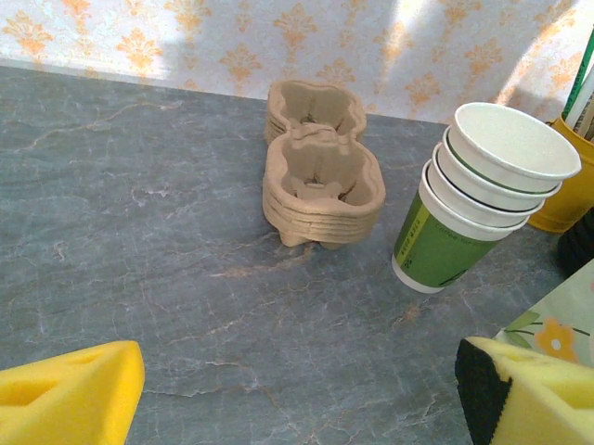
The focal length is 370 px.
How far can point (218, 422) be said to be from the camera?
25.0 cm

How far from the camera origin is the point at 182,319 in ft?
0.967

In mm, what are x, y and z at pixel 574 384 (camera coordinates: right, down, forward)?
(54, 31, 69)

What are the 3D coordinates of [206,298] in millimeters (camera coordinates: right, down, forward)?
(-73, 64, 311)

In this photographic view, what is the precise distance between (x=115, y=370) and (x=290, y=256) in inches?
10.84

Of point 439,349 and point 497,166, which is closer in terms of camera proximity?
point 497,166

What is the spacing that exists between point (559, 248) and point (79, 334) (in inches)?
18.90

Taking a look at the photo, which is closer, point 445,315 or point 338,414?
point 338,414

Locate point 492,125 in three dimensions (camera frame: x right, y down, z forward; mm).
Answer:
(144, -71, 262)

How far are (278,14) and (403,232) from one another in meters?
0.346

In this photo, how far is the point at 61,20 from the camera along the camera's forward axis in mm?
480

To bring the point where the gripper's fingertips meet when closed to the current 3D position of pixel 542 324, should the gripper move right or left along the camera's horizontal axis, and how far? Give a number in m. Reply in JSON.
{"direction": "right", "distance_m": 0.159}

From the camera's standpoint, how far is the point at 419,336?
32.0 cm

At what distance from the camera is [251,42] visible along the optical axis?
20.12 inches

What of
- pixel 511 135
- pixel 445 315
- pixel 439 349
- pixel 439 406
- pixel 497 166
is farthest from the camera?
pixel 445 315

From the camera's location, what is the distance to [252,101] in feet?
1.757

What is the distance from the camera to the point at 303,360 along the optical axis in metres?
0.289

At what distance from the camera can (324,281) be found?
34.2 cm

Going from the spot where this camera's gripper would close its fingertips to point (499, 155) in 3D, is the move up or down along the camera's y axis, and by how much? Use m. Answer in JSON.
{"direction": "up", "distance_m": 0.080}

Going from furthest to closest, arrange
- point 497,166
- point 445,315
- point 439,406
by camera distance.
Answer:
point 445,315 > point 439,406 > point 497,166

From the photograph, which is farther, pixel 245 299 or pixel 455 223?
pixel 245 299

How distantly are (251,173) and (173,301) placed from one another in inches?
7.14

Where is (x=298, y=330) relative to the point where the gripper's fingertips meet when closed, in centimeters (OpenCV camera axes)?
(0.4, 5.5, 21.1)

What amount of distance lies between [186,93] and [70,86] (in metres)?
0.151

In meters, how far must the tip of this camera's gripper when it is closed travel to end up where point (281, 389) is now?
0.199

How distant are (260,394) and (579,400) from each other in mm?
231

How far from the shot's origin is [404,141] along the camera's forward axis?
529 millimetres
